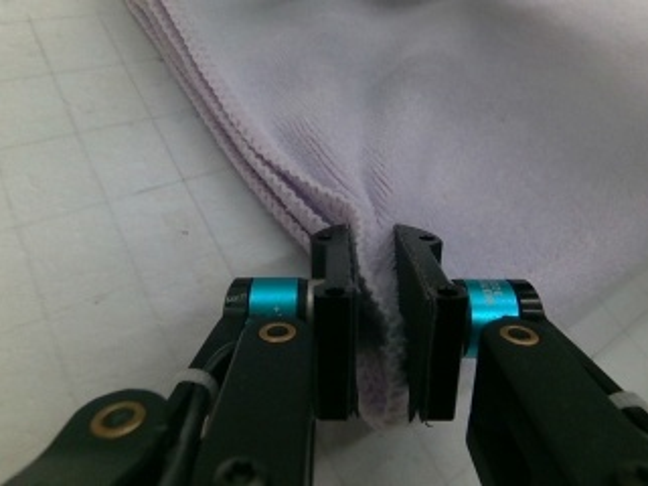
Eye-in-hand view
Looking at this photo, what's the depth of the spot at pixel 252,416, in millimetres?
Maybe 53 mm.
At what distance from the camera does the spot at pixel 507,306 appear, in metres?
That's 0.077 m.
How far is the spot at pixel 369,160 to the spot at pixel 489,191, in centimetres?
roughly 4.2 cm
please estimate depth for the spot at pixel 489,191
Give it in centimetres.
About 13.7 cm from the camera.
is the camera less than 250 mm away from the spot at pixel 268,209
yes
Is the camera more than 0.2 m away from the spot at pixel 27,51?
no
